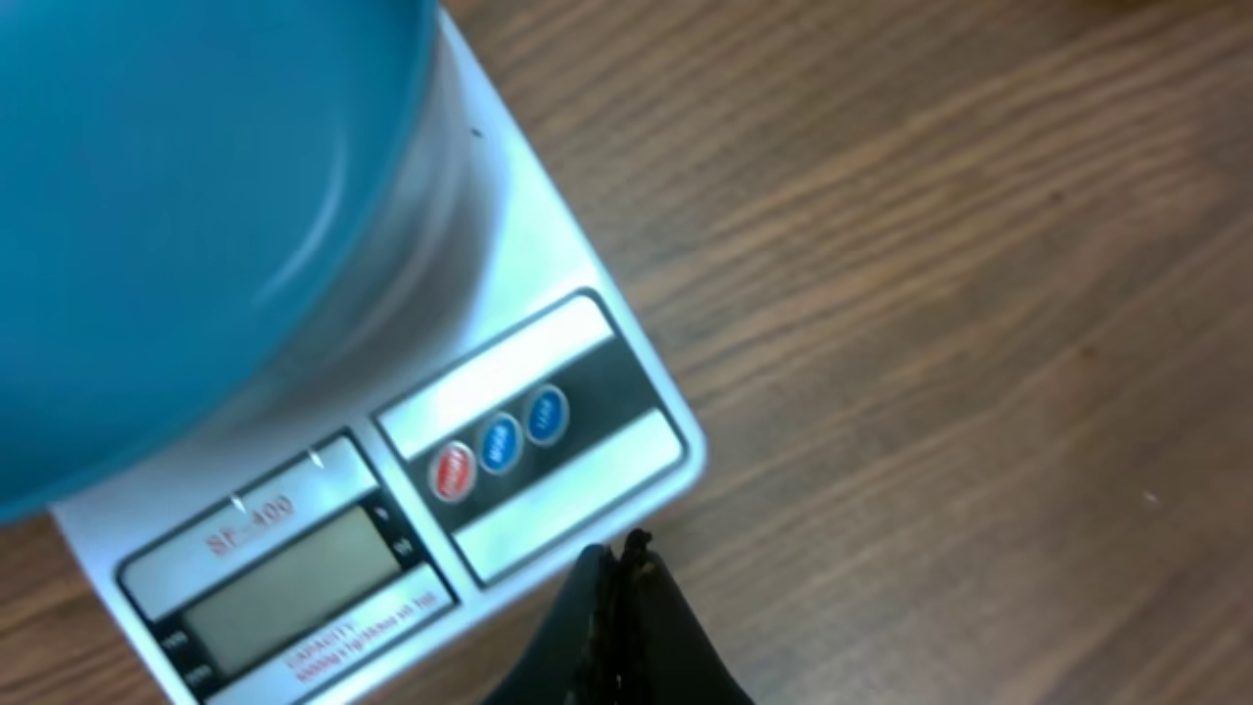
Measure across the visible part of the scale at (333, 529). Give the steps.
Actual span ≈ 15.1 cm
Edges: (80, 561), (584, 241)
Apparent span = √((584 − 80)² + (561 − 241)²) = 597 px
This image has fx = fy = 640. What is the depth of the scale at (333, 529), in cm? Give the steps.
Distance = focal length × actual span / apparent span = 640 × 15.1 / 597 = 16.2 cm
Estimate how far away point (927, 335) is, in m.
0.198
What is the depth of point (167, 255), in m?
0.152
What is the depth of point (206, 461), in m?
0.161
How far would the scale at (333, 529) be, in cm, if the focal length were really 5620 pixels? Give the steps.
Distance = focal length × actual span / apparent span = 5620 × 15.1 / 597 = 142.1 cm
